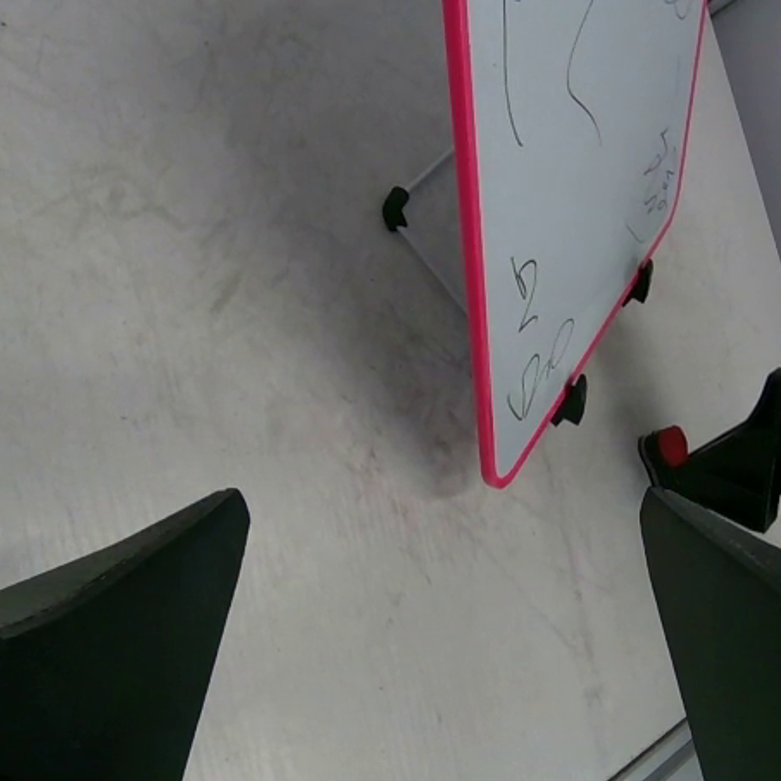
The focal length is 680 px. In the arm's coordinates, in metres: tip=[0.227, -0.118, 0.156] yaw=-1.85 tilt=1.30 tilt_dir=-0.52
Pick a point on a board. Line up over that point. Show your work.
Board: at (573, 90)
Going straight down, the gripper lands at: (188, 564)
Error right in the image: about 0.096 m
Error up in the image: about 0.198 m
Image right, in the arm's axes = (cos(yaw), sin(yaw)) = (cos(-1.85), sin(-1.85)) = (-0.276, -0.961)
Image up, in the arm's axes = (-sin(yaw), cos(yaw)) = (0.961, -0.276)
Move = error right * image right + error up * image up = 0.096 * (-0.276, -0.961) + 0.198 * (0.961, -0.276) = (0.164, -0.147) m
New position = tip + move = (0.227, -0.118) + (0.164, -0.147) = (0.391, -0.265) m
Length of the move = sqrt(0.164^2 + (-0.147)^2) = 0.220 m
Lined up to begin with (within 0.02 m)? 0.220 >= 0.02, so no
